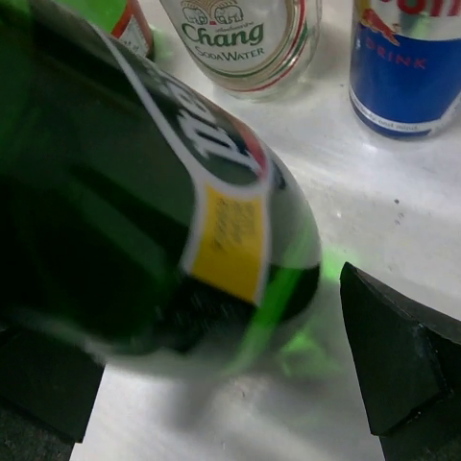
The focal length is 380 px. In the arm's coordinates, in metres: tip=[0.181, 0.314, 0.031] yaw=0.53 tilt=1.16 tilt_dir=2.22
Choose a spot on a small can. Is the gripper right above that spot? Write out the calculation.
Small can: pixel (421, 52)
Going straight down, the gripper lands at: (230, 275)
Offset right in the picture ≈ 0.072 m
Offset up in the picture ≈ 0.062 m
Picture right, in the arm's axes = (cos(yaw), sin(yaw)) = (cos(0.53), sin(0.53)) = (0.863, 0.506)
Picture up, in the arm's axes = (-sin(yaw), cos(yaw)) = (-0.506, 0.863)
Move = offset right × picture right + offset up × picture up = 0.072 × (0.863, 0.506) + 0.062 × (-0.506, 0.863) = (0.031, 0.090) m
New position = tip + move = (0.181, 0.314) + (0.031, 0.090) = (0.212, 0.404) m
Length of the move = √(0.031² + 0.090²) = 0.095 m
Lined up (within 0.02 m)? 0.095 ≥ 0.02, so no
